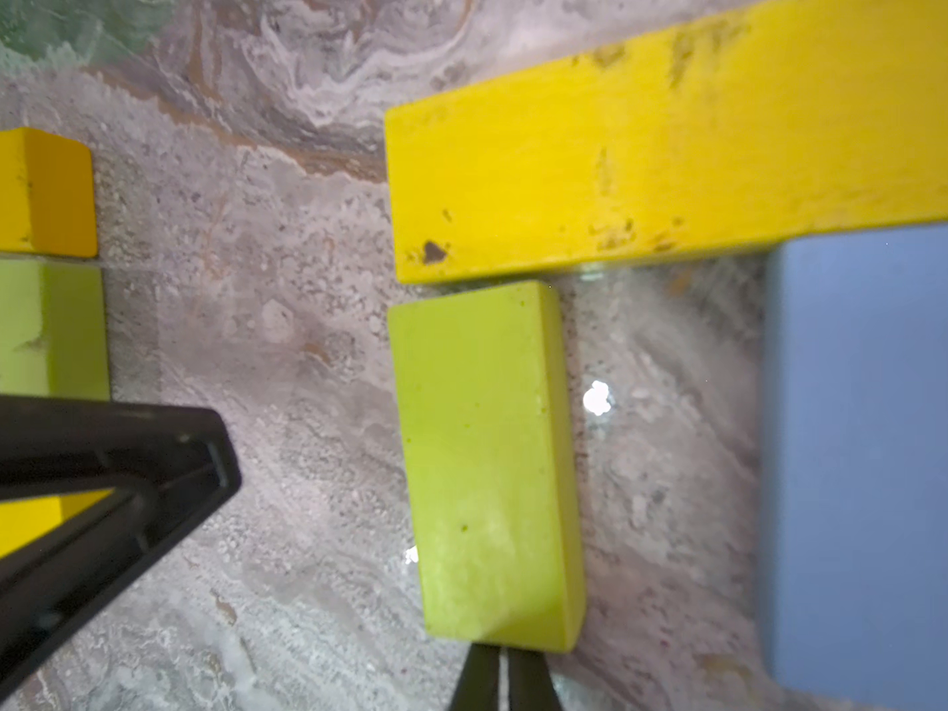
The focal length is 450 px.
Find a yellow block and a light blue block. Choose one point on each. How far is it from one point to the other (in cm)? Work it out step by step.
Yellow block: at (763, 124), depth ≈ 5.9 cm
Light blue block: at (914, 321), depth ≈ 5.6 cm
Offset across the image ≈ 3.0 cm
Depth offset = 5.9 - 5.6 = 0.3 cm
Straight-line distance = √(offset across the image² + depth offset²) = √(3.0² + 0.3²) = 3.0 cm
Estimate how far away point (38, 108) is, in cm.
13.6
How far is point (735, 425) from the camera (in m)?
0.078
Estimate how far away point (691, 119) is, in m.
0.062
